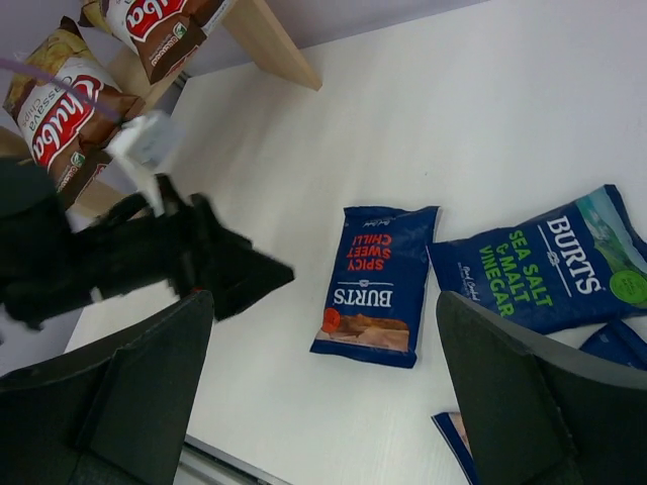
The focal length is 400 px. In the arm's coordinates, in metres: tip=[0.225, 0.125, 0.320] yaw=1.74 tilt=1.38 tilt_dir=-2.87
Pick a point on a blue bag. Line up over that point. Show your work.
Blue bag: pixel (617, 344)
Where the gripper would land: (479, 392)
Error right in the picture: about 0.124 m
Error up in the picture: about 0.030 m
Picture right, in the arm's axes = (cos(yaw), sin(yaw)) = (cos(1.74), sin(1.74)) = (-0.168, 0.986)
Picture up, in the arm's axes = (-sin(yaw), cos(yaw)) = (-0.986, -0.168)
Move = error right * picture right + error up * picture up = 0.124 * (-0.168, 0.986) + 0.030 * (-0.986, -0.168) = (-0.050, 0.117) m
New position = tip + move = (0.225, 0.125) + (-0.050, 0.117) = (0.175, 0.242) m
Distance to move = sqrt((-0.050)^2 + 0.117^2) = 0.127 m
Lined up already (within 0.02 m)? 0.127 >= 0.02, so no
